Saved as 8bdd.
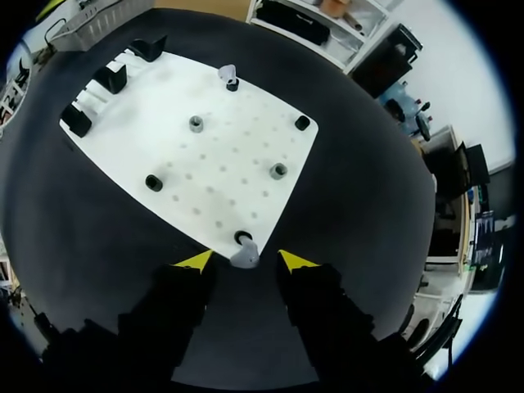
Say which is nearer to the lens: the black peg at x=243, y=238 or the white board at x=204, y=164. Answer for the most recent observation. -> the black peg
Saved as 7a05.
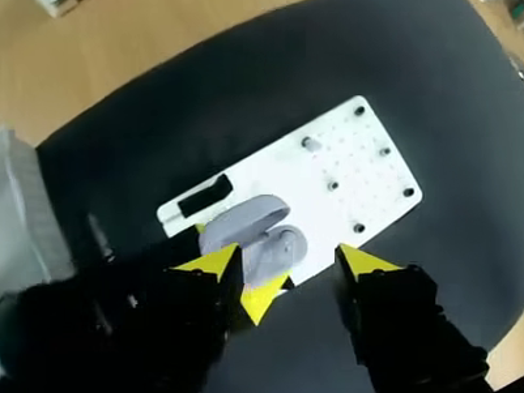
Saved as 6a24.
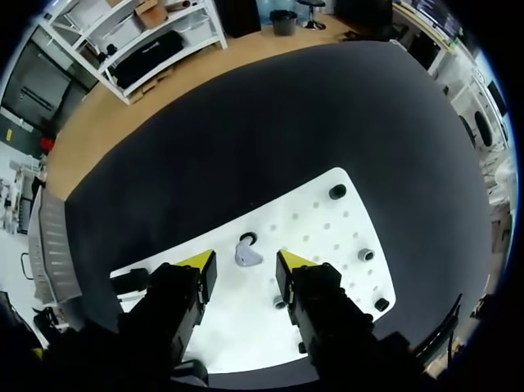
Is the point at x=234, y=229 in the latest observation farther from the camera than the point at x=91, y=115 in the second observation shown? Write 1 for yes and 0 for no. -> 0
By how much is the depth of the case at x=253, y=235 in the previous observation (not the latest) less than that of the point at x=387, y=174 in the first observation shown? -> 0.059 metres
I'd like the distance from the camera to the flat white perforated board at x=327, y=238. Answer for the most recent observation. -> 0.127 metres
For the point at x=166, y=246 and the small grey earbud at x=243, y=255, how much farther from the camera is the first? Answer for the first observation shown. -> 0.023 metres
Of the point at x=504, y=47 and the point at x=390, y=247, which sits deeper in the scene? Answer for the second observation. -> the point at x=504, y=47
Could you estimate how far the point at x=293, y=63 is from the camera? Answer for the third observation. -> 0.180 metres
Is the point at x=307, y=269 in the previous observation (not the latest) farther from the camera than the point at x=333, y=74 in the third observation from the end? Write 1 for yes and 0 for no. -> 1
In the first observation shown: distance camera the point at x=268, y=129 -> 0.155 metres
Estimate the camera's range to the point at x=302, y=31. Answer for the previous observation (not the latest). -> 0.336 metres
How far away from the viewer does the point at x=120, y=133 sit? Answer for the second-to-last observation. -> 0.336 metres
